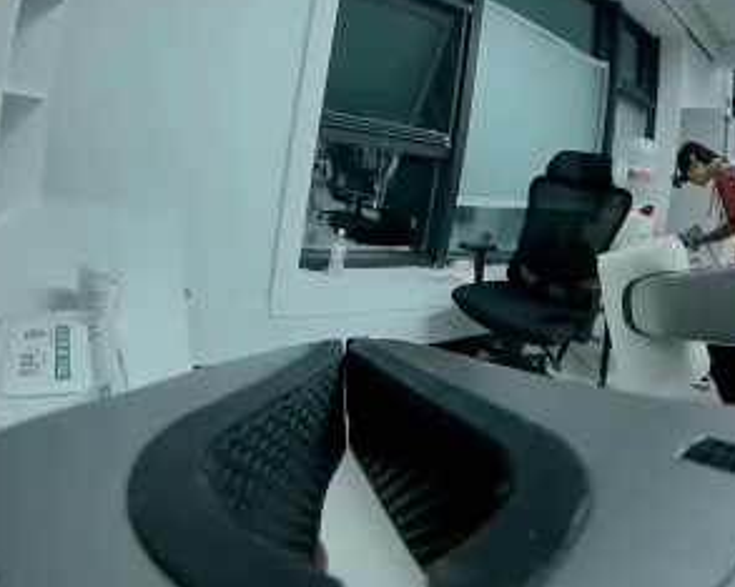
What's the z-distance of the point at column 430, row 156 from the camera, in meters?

Approximately 1.853 meters.

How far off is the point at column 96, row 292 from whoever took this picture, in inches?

Approximately 13.5 inches.

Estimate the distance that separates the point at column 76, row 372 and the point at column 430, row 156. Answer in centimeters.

Approximately 186.5 centimeters.

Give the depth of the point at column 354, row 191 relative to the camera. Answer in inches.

Approximately 71.1 inches.

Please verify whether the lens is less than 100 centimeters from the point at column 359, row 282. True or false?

False.

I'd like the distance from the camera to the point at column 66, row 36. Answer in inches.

Approximately 28.6 inches.

